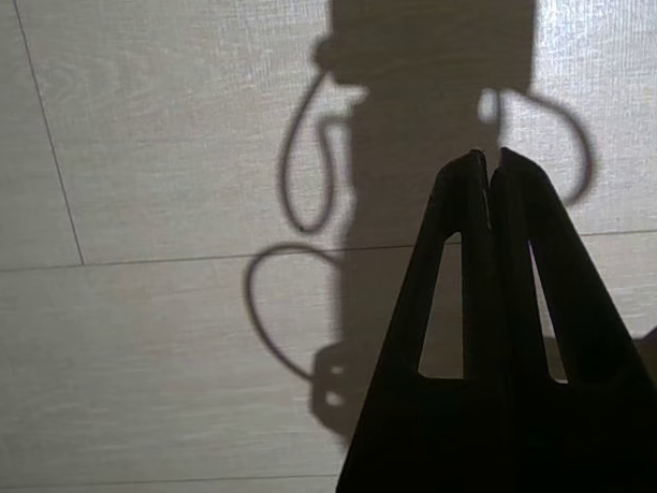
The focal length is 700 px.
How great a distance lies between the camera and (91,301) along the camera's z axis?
55.7 centimetres

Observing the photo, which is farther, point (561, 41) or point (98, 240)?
point (98, 240)

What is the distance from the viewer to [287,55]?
460 mm

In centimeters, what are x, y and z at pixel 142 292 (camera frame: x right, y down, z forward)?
(-13.6, 3.3, 54.7)

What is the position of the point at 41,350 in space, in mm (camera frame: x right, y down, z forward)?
(-219, 79, 583)

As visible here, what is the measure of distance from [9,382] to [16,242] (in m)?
0.125

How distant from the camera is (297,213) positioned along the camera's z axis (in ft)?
1.644

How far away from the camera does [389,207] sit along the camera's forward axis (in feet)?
1.601

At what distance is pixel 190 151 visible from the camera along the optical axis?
0.496 metres

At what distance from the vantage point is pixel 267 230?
0.510m

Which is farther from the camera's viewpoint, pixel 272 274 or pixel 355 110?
pixel 272 274

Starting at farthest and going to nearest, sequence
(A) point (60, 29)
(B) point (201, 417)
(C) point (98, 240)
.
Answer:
(B) point (201, 417), (C) point (98, 240), (A) point (60, 29)

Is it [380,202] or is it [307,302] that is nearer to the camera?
[380,202]

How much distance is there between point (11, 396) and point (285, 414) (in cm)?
22.1

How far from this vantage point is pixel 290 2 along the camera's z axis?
44.7 centimetres

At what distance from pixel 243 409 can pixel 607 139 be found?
344 mm

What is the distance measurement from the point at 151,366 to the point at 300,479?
0.493ft

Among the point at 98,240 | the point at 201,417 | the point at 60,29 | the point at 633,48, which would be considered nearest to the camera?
the point at 633,48

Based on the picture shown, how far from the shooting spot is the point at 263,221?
0.508m

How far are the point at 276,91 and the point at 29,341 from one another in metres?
0.283

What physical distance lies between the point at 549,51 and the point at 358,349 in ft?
0.843

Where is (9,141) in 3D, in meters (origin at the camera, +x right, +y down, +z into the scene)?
(-0.220, -0.074, 0.517)

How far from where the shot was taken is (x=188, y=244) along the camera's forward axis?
524 millimetres
